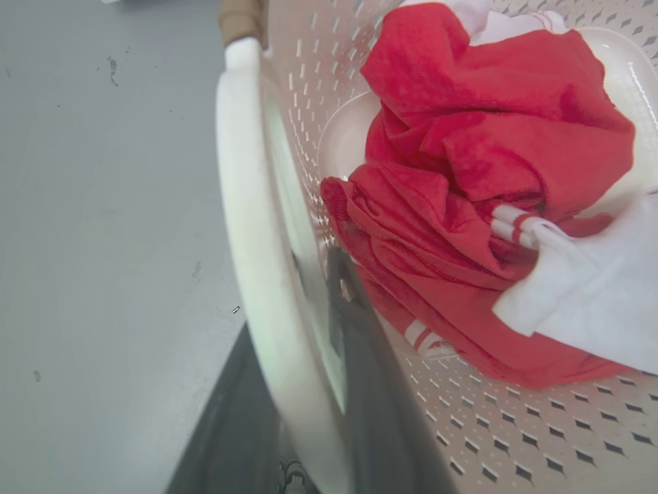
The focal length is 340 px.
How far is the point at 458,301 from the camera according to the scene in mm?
201

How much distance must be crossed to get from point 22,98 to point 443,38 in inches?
22.17

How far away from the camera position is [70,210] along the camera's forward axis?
16.94 inches

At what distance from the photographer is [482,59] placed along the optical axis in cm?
18.5

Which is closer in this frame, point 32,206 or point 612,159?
point 612,159

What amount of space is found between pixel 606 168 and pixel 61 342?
58.0 centimetres

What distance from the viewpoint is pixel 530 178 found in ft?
0.57

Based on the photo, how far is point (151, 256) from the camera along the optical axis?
16.84 inches

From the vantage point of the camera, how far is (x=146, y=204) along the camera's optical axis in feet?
1.41

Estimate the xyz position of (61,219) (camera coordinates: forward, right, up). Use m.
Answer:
(0.429, -0.356, 0.037)

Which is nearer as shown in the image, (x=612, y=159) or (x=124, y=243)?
(x=612, y=159)

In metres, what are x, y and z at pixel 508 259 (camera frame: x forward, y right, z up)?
(0.193, 0.102, -0.007)

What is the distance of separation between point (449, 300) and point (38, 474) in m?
0.52

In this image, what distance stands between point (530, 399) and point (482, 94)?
0.591 feet

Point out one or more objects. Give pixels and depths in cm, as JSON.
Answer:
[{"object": "white cloth", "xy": [624, 308], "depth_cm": 19.0}]

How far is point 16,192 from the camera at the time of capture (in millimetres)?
432

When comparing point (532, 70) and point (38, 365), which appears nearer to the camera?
point (532, 70)

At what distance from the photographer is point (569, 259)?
0.17 m
